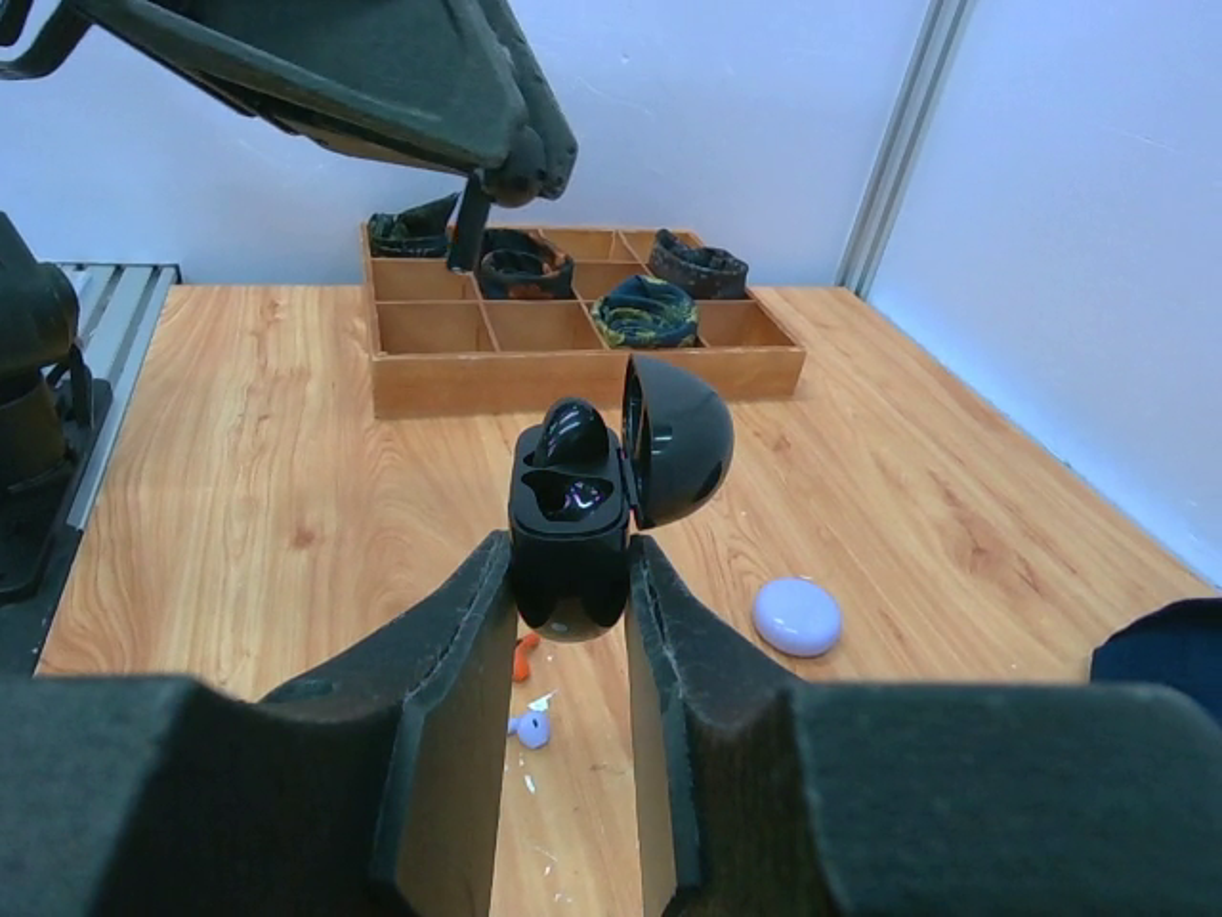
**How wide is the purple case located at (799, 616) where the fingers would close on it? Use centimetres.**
5.0 centimetres.

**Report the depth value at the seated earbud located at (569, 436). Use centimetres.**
13.0 centimetres.

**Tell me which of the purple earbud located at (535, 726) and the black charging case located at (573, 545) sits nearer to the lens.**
The black charging case.

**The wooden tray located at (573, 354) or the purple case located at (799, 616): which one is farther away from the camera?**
The wooden tray.

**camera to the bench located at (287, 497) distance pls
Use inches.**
18.0 inches.

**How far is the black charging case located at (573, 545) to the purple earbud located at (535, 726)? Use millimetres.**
256 millimetres.

